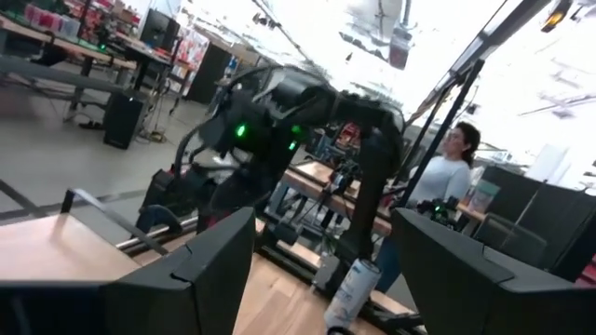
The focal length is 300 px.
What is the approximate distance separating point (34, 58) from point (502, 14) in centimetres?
401.5

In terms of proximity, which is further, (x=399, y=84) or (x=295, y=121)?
(x=399, y=84)

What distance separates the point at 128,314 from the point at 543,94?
537.0 centimetres

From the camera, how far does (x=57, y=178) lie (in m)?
2.240

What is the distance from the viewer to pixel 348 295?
0.595 meters

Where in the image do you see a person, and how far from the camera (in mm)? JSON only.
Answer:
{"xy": [446, 177], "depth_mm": 1951}

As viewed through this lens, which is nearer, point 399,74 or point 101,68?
point 101,68

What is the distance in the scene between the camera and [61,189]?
2.128 meters

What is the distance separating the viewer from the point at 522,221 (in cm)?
344.5

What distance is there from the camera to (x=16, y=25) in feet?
7.781

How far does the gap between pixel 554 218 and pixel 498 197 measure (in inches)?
32.42

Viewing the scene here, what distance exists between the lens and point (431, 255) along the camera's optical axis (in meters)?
0.080

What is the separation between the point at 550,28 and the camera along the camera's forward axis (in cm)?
279.0

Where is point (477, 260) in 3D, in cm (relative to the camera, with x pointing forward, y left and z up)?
(6.7, -4.0, -2.0)

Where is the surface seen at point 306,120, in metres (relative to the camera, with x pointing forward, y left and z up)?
(0.389, -0.009, 0.064)

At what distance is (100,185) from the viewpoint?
94.95 inches

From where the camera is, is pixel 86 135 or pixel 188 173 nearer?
pixel 188 173

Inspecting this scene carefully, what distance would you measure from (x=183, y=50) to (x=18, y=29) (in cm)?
287.3
